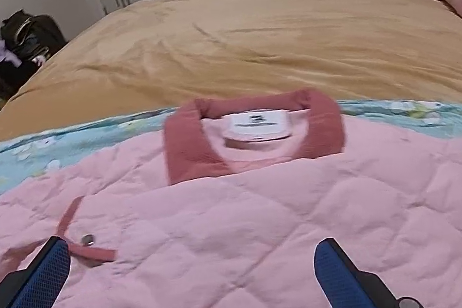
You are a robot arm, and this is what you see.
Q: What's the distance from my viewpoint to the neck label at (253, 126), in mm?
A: 390 millimeters
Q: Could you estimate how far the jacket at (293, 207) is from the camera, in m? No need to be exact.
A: 0.25 meters
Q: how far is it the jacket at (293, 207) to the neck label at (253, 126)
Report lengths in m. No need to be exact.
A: 0.17 meters
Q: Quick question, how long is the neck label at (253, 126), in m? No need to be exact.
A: 0.09 meters
